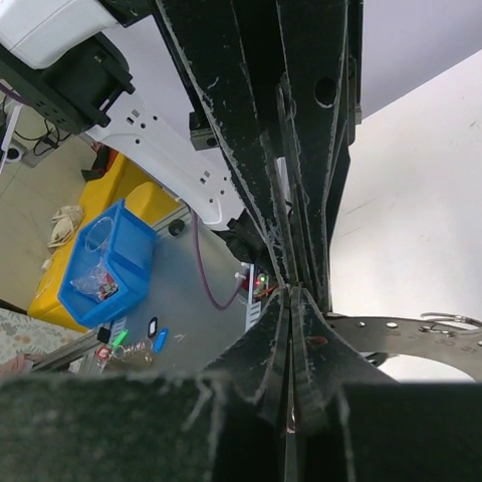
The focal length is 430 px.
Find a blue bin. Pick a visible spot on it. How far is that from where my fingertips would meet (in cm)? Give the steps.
Where the fingertips would meet: pixel (292, 296), depth ≈ 14.9 cm
Blue bin: pixel (118, 241), depth ≈ 89.0 cm
Forward = object depth - fingertip depth = 89.0 - 14.9 = 74.1 cm
Right of the fingertips ≈ -36.3 cm
Down from the fingertips ≈ -2.5 cm
Straight-line distance = sqrt(forward^2 + right^2 + down^2) = sqrt(74.1^2 + (-36.3)^2 + (-2.5)^2) = 82.6 cm
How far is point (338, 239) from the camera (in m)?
0.64
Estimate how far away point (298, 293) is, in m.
0.14
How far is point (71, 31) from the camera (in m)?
0.35
